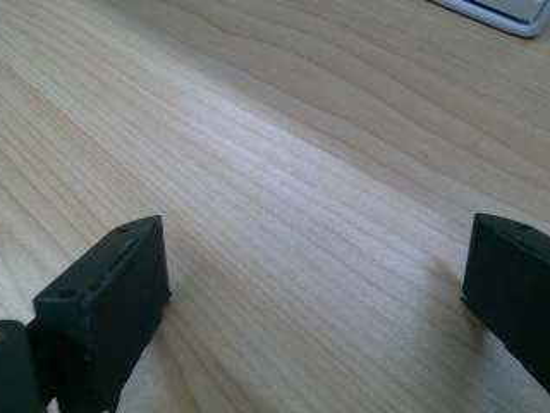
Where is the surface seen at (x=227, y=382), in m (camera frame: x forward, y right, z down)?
(0.090, -0.011, 0.042)

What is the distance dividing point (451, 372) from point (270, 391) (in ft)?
0.145

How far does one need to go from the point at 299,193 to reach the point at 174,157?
4.3cm

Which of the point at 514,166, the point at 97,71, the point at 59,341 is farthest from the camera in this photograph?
the point at 97,71

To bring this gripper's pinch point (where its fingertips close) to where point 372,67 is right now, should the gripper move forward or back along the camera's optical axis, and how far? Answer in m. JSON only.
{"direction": "forward", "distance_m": 0.029}

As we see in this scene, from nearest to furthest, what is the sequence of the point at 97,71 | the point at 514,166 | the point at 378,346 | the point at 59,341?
the point at 59,341
the point at 378,346
the point at 514,166
the point at 97,71

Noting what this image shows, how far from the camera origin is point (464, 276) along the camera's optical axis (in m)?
0.098

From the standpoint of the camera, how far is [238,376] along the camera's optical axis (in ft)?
0.297

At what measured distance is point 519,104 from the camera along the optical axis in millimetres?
131

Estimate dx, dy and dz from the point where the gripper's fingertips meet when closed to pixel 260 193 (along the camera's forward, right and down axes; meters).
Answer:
(0.003, -0.016, -0.010)

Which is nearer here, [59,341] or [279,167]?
[59,341]

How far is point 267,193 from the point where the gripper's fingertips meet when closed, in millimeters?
17

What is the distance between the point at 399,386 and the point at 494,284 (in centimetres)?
3.4

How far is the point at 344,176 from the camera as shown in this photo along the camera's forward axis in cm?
11.8

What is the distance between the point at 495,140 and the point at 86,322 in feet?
0.423

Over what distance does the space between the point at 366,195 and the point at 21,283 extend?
10.1cm

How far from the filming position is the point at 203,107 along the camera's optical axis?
133 millimetres

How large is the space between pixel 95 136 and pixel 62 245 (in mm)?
40

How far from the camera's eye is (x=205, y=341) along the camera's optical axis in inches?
3.73

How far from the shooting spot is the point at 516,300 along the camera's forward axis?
0.226ft

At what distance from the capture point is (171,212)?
4.45 inches

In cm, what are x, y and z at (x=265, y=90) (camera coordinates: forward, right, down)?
(13.7, -0.3, -4.2)

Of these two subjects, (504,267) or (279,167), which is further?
(279,167)

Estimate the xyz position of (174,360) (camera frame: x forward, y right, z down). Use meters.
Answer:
(0.093, -0.025, 0.038)

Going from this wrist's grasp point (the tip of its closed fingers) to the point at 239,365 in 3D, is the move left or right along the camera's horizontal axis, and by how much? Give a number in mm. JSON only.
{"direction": "left", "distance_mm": 20}

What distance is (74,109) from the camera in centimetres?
13.4

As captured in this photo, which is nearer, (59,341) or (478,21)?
(59,341)
